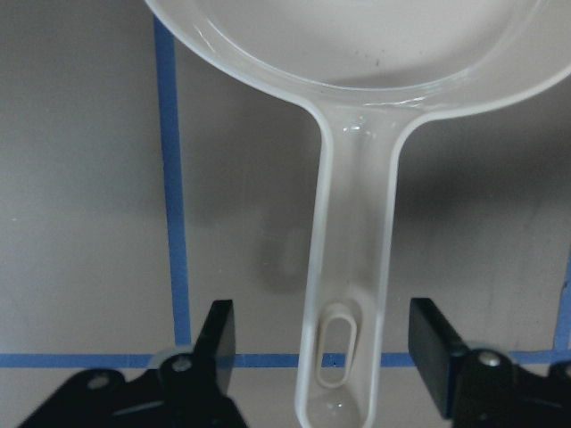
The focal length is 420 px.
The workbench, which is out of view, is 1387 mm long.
Q: Could you check if the point at pixel (347, 267) is closer to the camera than 0.07 m?
A: no
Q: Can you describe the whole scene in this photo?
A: A glossy white object with a long handle and a wide, rounded, shallow end lies on a plain grey surface marked with blue lines. Two dark gripper fingers reach in from the bottom of the photo, one on each side of the handle.
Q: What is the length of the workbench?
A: The workbench is 1387 mm long.
Q: am i right that the spot at (434, 288) is further from camera than the spot at (442, 61)
A: yes
Q: Compared with the spot at (204, 399), is the spot at (6, 33) farther from the camera?
A: yes
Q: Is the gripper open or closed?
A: The gripper is open.
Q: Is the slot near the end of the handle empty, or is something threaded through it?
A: The slot is empty, with nothing threaded through it.
Q: Range to the spot at (59, 402)?
A: 0.089 m
